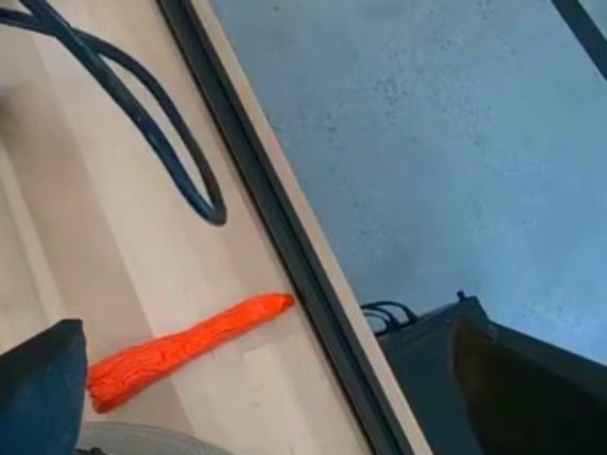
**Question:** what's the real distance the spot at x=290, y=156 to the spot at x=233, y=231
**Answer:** 0.925 m

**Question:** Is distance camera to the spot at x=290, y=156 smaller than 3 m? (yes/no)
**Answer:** Yes

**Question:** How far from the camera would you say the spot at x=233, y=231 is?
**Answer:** 0.399 m

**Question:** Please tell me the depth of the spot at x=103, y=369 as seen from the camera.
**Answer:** 0.333 m

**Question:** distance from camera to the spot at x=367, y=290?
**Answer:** 1.259 m

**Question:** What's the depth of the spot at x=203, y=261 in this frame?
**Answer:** 0.388 m

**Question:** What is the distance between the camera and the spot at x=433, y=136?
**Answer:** 1.409 m

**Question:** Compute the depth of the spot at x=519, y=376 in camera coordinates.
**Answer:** 0.089 m

